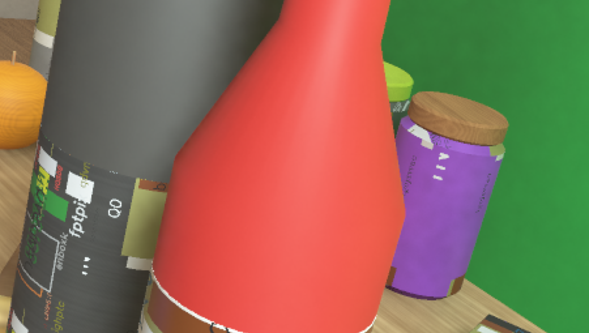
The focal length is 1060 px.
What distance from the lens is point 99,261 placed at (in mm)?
410

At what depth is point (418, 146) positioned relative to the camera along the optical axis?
0.700m

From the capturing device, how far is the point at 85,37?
39.1cm

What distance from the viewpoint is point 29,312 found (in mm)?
431

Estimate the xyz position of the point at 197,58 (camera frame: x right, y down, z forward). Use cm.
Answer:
(-3.5, -3.9, 38.5)

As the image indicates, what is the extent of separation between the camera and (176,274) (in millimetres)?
324

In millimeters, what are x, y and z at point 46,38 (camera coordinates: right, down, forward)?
(-193, -100, 836)

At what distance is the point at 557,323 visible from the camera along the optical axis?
1009 millimetres

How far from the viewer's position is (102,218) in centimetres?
40.4

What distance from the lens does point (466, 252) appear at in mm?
728

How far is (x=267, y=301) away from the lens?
31.2 centimetres

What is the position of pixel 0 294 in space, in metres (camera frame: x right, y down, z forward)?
(-0.152, 0.066, 0.556)

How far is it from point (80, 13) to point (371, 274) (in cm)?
15.1
